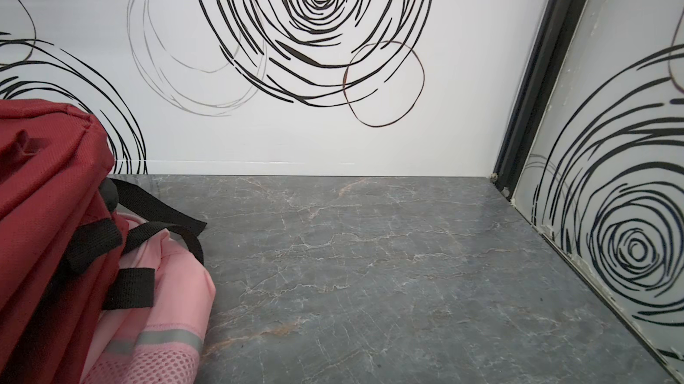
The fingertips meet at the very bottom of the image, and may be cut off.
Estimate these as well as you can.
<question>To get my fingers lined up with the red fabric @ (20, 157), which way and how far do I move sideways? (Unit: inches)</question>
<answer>7.0 in left</answer>
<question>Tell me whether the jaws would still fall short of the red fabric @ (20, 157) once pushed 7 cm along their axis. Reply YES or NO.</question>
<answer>YES</answer>
